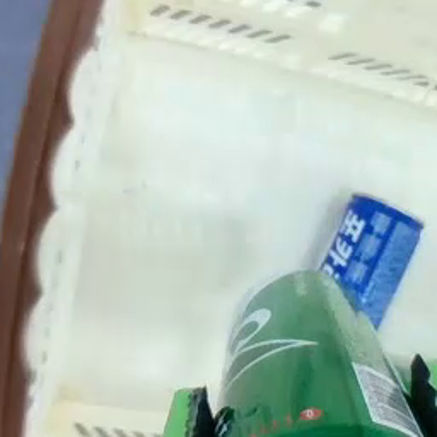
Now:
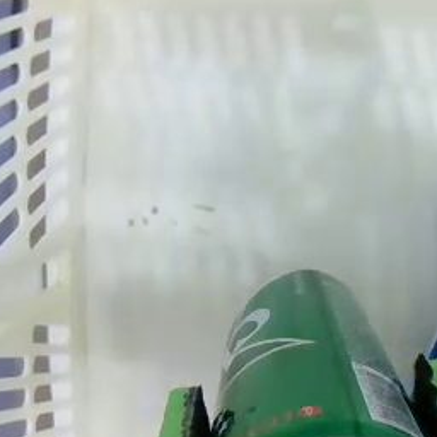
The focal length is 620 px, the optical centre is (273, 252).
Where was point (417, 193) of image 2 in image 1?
[303, 197]
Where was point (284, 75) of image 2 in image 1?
[235, 116]
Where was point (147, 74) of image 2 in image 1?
[151, 100]
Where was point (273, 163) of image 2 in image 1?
[221, 167]
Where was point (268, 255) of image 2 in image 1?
[211, 223]
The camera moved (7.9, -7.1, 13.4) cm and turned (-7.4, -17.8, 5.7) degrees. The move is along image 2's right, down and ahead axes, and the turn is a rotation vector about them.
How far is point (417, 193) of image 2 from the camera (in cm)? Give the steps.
Match in image 1: (303, 197)
Lens distortion: small
With the camera's turn undone = (303, 197) rotated by (7.4, 17.8, -5.7) degrees = (498, 95)
Shift in y = 95 - 193 = -98 px
Pixels from centre = 95 - 252 = -157 px
Depth = (focal length * move down - pixels from centre * move ahead) / shift = (620 * (-7.1) - (-157) * 13.4) / (-98) = (-4402 - (-2103.8)) / (-98) = -2298.2 / (-98) = 23.5 cm
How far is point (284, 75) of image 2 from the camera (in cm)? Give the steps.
Match in image 1: (235, 116)
Lens distortion: too large to triangulate
Depth ~ 23.2 cm
